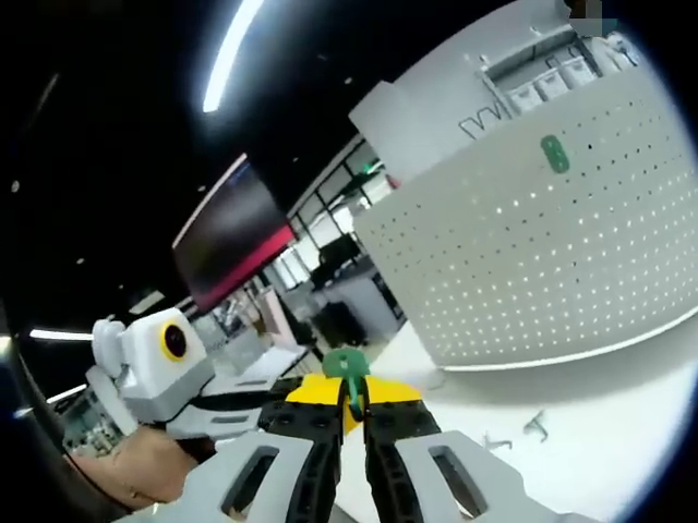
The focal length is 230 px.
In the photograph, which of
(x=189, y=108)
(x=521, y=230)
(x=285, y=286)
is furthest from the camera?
(x=285, y=286)

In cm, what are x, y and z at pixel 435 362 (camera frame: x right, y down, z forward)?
(17.8, 20.1, 45.0)

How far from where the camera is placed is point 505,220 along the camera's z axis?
239mm

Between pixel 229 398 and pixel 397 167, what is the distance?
294.2 centimetres

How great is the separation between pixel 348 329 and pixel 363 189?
2.525m

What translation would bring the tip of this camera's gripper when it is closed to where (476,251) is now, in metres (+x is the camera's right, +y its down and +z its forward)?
(0.157, -0.081, 0.158)

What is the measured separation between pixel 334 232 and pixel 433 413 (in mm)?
4736

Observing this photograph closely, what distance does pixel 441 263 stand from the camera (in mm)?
333

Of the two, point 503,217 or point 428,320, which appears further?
point 428,320

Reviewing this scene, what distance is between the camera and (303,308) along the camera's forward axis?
480.7 cm

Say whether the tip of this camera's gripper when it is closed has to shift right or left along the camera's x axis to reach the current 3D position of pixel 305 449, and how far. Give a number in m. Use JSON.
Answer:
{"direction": "left", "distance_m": 0.024}

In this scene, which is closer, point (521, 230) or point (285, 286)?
point (521, 230)

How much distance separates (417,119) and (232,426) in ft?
9.701

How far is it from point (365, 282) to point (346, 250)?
0.806 m

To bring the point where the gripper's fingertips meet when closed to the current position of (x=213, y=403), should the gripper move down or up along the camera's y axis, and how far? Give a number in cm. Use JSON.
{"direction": "down", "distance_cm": 3.9}

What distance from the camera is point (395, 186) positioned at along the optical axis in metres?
2.641

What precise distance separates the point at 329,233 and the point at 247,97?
141.06 inches

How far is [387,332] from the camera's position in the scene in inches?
103.59

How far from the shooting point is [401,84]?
2.103 metres

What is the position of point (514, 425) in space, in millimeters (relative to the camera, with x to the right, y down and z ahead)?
(237, 230, 218)

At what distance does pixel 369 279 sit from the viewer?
2.475 meters

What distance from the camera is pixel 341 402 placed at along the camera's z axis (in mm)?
81

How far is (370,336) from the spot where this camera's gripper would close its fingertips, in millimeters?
2737

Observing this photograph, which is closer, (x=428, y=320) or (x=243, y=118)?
(x=428, y=320)

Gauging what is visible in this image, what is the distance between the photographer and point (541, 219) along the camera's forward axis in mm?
204

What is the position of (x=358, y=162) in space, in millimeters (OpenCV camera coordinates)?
(86, -1868, 3750)

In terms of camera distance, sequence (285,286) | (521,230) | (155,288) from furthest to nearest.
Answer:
(285,286), (155,288), (521,230)
